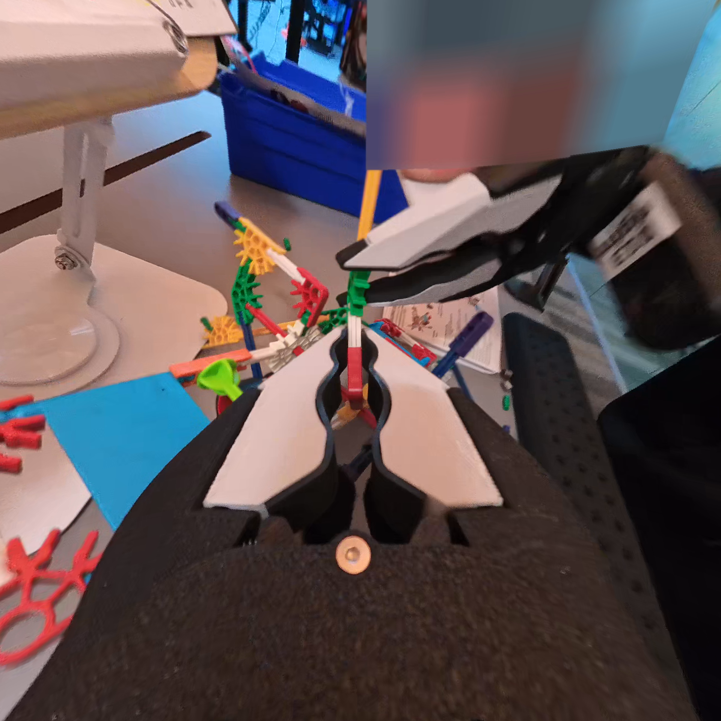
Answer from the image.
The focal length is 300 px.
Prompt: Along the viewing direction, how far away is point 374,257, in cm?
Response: It's about 12.8 cm away.

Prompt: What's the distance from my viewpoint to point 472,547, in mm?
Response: Estimated at 56 mm.

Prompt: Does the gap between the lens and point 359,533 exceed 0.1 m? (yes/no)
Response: yes

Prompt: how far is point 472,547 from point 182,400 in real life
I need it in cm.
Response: Best guess: 11.8 cm.

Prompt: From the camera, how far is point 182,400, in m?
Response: That's 0.124 m.

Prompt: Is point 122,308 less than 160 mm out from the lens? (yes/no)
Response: no

